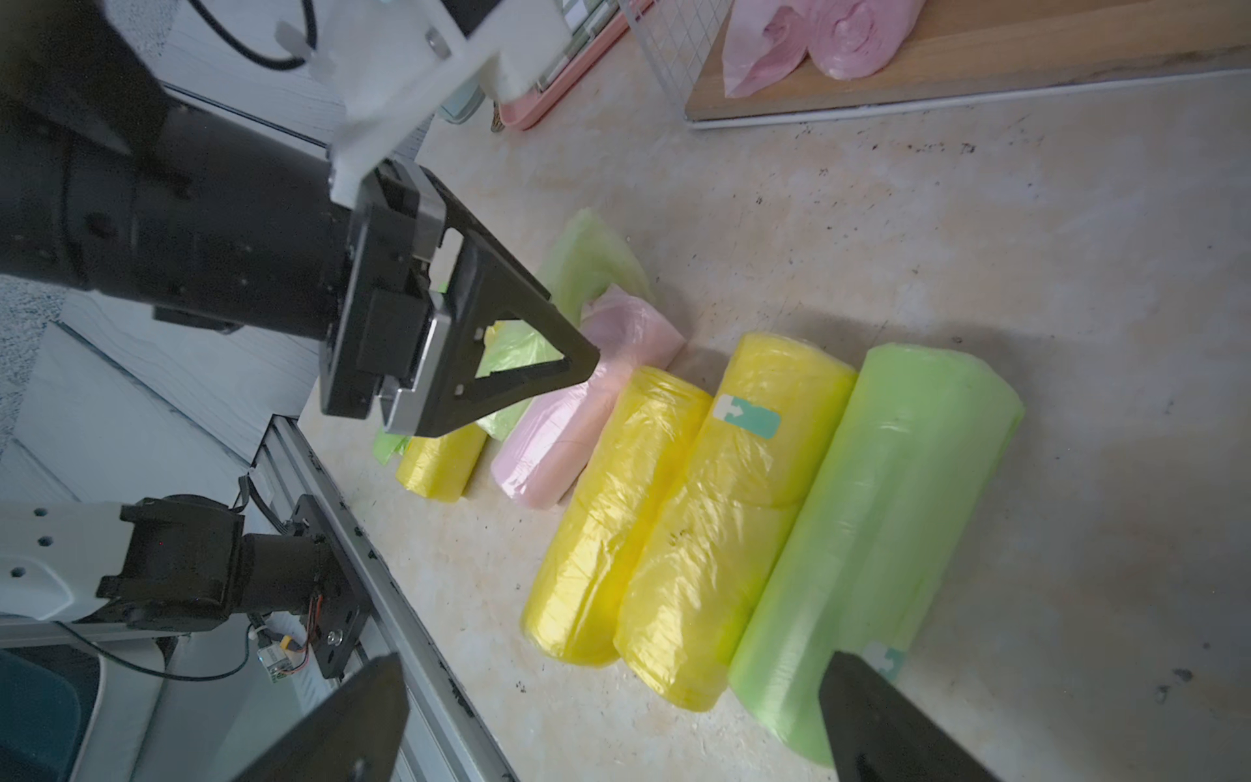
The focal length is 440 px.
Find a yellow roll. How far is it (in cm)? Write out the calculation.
Pixel: (762, 441)
Edges: (654, 689), (802, 343)
Size in the image = √((802 - 654)² + (689 - 343)²) = 376 px
Actual size ≈ 13.4 cm
Distance = focal length × actual size / size in the image = 440 × 13.4 / 376 = 15.7 cm
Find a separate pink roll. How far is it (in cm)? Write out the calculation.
Pixel: (545, 454)
Edges: (503, 490), (651, 305)
Size in the image = √((651 - 503)² + (490 - 305)²) = 237 px
Actual size ≈ 12.5 cm
Distance = focal length × actual size / size in the image = 440 × 12.5 / 237 = 23.2 cm
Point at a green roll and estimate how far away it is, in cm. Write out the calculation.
Pixel: (932, 416)
Edges: (775, 734), (960, 352)
Size in the image = √((960 - 775)² + (734 - 352)²) = 424 px
Actual size ≈ 12.4 cm
Distance = focal length × actual size / size in the image = 440 × 12.4 / 424 = 12.9 cm
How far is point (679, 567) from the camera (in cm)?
16.9
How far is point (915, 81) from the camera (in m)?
0.199
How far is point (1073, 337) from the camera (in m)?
0.155
